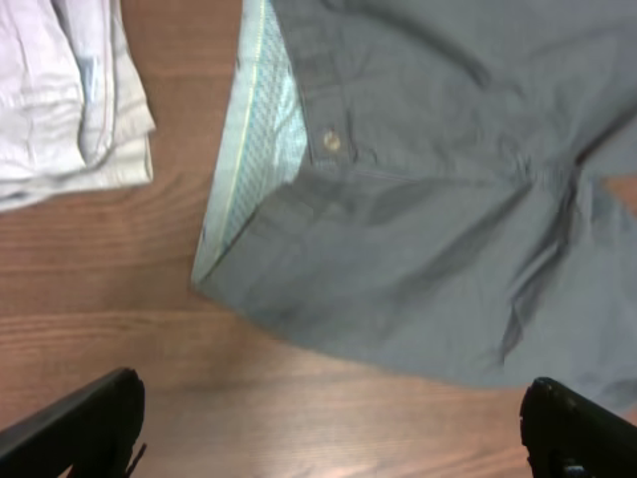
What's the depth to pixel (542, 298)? 0.390 meters.
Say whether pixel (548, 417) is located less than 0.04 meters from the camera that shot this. nope
